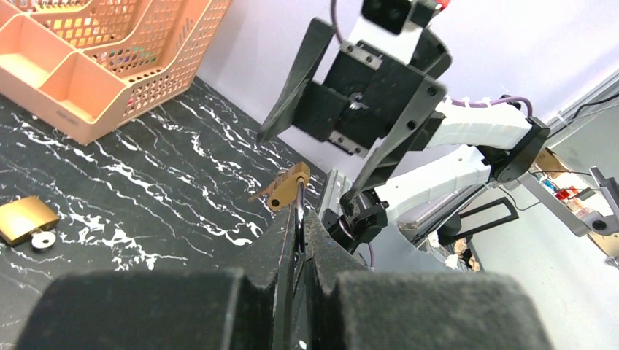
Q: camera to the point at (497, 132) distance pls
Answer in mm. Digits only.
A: 469
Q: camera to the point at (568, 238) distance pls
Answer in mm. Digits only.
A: 2460
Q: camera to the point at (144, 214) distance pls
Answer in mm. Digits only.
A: 435
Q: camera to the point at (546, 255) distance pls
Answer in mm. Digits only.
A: 2510
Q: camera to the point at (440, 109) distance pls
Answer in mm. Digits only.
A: 424
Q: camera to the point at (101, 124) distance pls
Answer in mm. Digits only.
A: 458
